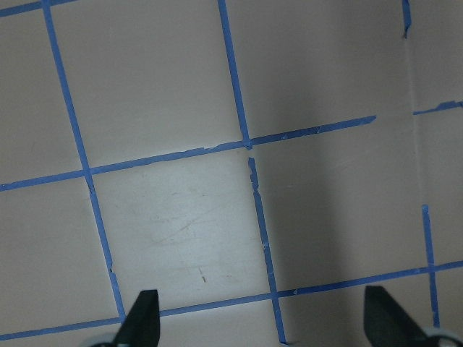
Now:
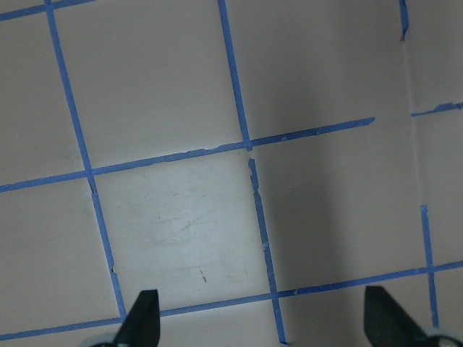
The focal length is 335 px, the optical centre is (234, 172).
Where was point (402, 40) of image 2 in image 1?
[404, 37]
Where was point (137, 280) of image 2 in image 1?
[136, 280]
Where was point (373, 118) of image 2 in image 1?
[374, 116]
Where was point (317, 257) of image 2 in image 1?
[318, 257]
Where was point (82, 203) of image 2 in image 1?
[80, 203]
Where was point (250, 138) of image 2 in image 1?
[250, 137]
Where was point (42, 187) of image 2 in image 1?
[39, 187]
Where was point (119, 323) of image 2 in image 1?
[118, 323]
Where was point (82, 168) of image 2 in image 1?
[80, 168]
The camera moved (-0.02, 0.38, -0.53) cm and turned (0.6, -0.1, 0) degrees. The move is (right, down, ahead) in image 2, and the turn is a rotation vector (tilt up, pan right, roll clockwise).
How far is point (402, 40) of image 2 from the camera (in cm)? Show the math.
In image 1: (404, 37)
Lens distortion: small
With the camera's turn undone = (404, 37) rotated by (-0.6, 0.1, 0) degrees = (404, 41)
Shift in x = 404 - 402 = 2 px, too small to triangulate
Depth by eye ~ 46.4 cm
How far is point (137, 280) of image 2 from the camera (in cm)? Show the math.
In image 1: (136, 280)
Lens distortion: small
With the camera's turn undone = (136, 280) rotated by (-0.6, 0.1, 0) degrees = (136, 284)
Shift in y = 284 - 280 = 4 px, too small to triangulate
Depth by eye ~ 52.3 cm
